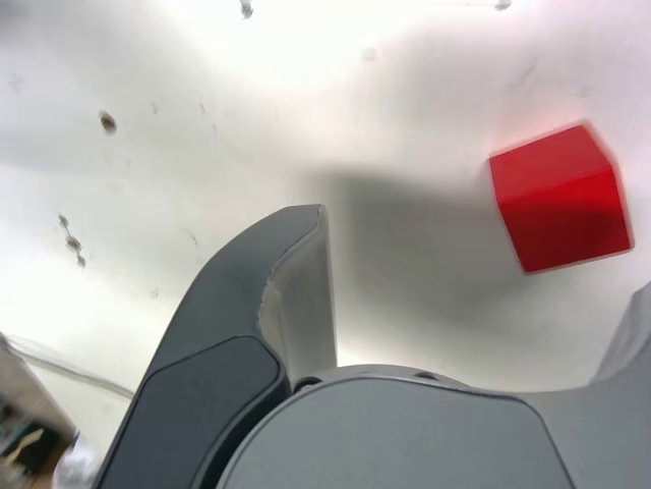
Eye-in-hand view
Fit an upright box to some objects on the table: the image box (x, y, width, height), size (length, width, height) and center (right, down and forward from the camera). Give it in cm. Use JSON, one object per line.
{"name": "red cube", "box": [489, 125, 144, 148], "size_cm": [3.9, 3.8, 4.3], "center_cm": [9.4, -2.1, 16.4]}

